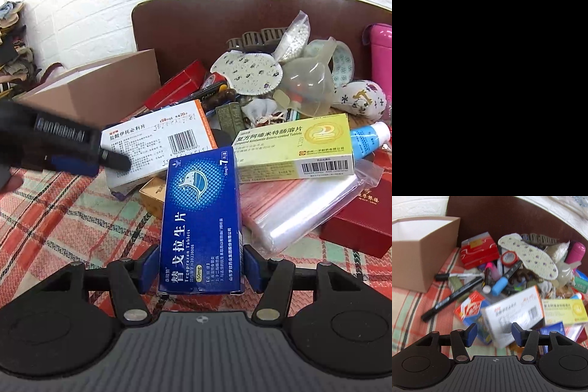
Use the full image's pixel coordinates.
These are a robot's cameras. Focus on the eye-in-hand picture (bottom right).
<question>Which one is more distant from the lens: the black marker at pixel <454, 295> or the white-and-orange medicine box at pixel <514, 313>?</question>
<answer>The black marker</answer>
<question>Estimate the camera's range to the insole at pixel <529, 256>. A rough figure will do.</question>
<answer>286 mm</answer>
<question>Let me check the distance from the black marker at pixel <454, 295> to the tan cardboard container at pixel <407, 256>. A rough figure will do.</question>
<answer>119 mm</answer>
